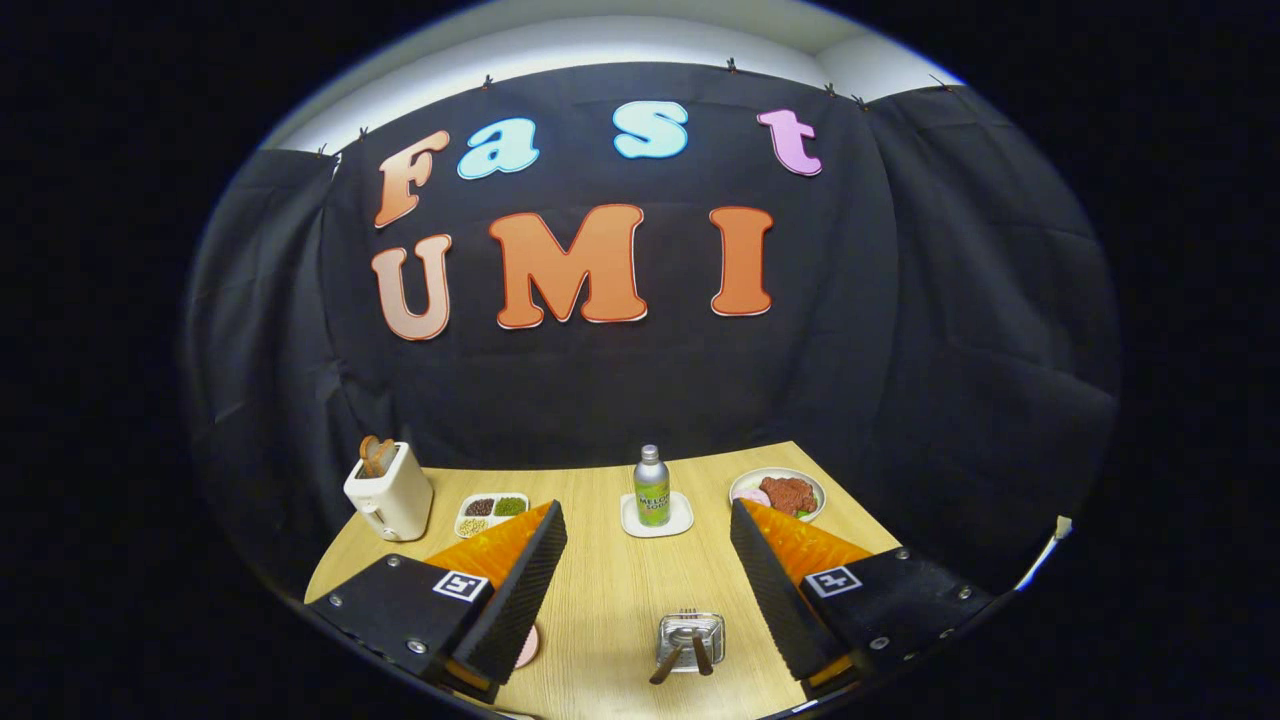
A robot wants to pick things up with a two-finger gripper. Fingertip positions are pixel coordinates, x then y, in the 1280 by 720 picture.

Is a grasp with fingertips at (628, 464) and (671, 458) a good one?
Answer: Yes

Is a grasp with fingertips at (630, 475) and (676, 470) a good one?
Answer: No

